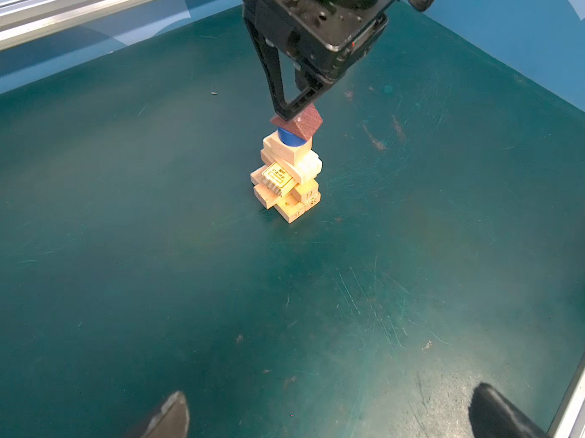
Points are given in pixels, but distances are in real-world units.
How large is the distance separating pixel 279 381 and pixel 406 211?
0.233m

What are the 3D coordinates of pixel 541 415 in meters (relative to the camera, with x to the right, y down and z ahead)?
(0.239, 0.176, 0.231)

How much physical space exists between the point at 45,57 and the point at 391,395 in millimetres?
592

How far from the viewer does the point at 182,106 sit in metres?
0.428

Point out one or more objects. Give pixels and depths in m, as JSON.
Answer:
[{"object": "tower", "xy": [287, 179], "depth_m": 0.294}, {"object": "green mat", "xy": [104, 266], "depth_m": 0.313}, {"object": "brown cube", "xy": [302, 125], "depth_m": 0.250}]

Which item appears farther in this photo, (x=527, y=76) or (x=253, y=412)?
(x=527, y=76)

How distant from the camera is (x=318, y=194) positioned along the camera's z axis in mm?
340

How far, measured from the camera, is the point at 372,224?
0.333 m

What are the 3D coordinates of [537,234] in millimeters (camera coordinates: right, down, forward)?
(316, 18, 326)

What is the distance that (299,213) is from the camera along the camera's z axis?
334 millimetres

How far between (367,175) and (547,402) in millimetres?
297

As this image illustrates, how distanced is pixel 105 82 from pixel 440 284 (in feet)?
1.686

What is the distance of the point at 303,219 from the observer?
33.7cm

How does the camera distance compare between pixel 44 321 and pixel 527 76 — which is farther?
pixel 527 76

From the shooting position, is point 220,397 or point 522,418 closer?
point 522,418

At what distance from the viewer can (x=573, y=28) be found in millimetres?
435

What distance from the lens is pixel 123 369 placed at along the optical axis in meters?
0.264

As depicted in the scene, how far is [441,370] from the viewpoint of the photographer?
0.832ft
